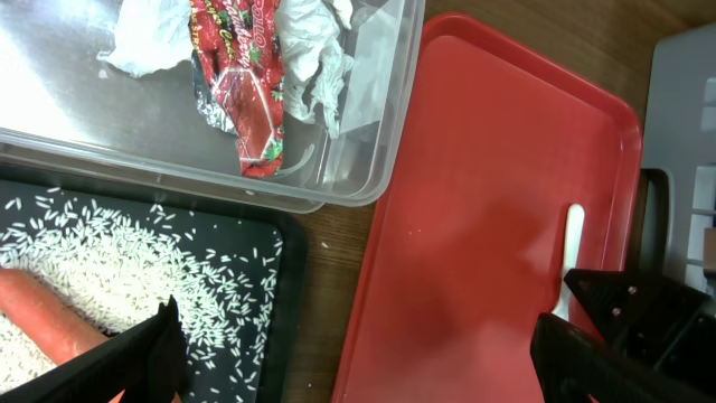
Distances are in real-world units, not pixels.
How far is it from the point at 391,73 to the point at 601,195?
0.32 meters

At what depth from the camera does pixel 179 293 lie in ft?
0.80

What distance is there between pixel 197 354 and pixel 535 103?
369 mm

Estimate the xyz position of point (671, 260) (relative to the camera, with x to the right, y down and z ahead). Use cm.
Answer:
(33.2, 6.1, 38.0)

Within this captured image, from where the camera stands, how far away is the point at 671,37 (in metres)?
0.42

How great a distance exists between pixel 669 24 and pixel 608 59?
12.6cm

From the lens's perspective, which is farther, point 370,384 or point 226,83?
point 370,384

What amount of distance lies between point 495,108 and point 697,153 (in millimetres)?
231

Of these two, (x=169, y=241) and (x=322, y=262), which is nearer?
(x=169, y=241)

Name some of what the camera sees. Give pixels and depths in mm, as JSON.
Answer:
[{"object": "wrapper", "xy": [241, 91], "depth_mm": 229}]

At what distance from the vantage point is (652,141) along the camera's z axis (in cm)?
41.5

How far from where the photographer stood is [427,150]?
0.32m

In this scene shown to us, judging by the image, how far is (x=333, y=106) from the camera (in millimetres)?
261

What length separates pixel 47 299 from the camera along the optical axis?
0.685ft

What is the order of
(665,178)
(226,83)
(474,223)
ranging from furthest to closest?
1. (665,178)
2. (474,223)
3. (226,83)

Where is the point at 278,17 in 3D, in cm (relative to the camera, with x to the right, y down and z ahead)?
(-5.0, -11.5, 22.4)

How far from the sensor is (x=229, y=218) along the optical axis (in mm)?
256

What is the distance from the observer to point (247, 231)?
10.24 inches
